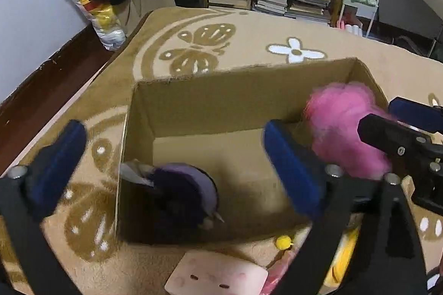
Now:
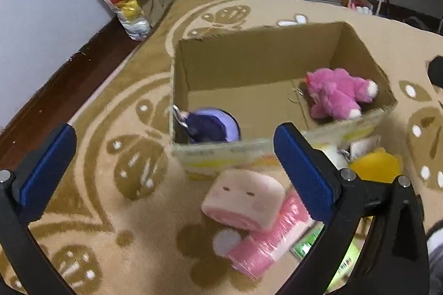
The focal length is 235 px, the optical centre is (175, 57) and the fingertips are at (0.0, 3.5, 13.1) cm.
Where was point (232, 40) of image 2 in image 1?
[208, 82]
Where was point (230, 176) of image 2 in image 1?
[198, 261]
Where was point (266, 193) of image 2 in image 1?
[244, 282]
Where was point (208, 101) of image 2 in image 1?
[179, 153]
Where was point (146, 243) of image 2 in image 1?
out of view
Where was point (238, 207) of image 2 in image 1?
out of view
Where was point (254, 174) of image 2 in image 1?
[229, 260]
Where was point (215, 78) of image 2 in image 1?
[188, 123]
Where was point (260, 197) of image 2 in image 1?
[237, 288]
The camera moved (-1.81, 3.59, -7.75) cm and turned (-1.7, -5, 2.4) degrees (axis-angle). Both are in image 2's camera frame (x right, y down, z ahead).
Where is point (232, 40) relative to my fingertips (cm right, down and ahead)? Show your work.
Match in image 1: (208, 82)
Lens distortion: small
Corrected for the turn = (208, 82) rotated by (1.7, 5, -2.4) degrees = (230, 73)
Disparity in y = 73 − 40 = 33 px
Pixels from centre = 73 − 57 = 16 px
Depth = (focal length × move down − pixels from centre × move ahead) ÷ disparity = (235 × 3.59 − 16 × (-7.75)) ÷ 33 = (843.65 − (-124)) ÷ 33 = 967.65 ÷ 33 = 29.3 cm
Right of the camera = (x − centre x) × depth ÷ focal length = (232 − 175) × 29.3 ÷ 235 = 7.1 cm
Down from the camera = (y − centre y) × depth ÷ focal length = (40 − 57) × 29.3 ÷ 235 = -2.1 cm
From the fingertips = (right, down, depth) − fingertips = (7.1, -2.1, 29.3) − (0.0, 3.5, 13.1) = (7.1, -5.6, 16.2) cm
Would the fingertips close on that exact spot? no
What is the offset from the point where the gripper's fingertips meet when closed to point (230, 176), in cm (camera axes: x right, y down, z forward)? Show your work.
Match in image 1: (198, 261)
Lens distortion: too large to triangulate
Depth by eye ≈ 21.5 cm
Right of the camera ≈ 5.6 cm
Down from the camera ≈ 12.3 cm
From the fingertips = (right, down, depth) − fingertips = (5.6, 12.3, 21.5) − (0.0, 3.5, 13.1) = (5.6, 8.8, 8.4) cm
Would the fingertips close on that exact spot? no
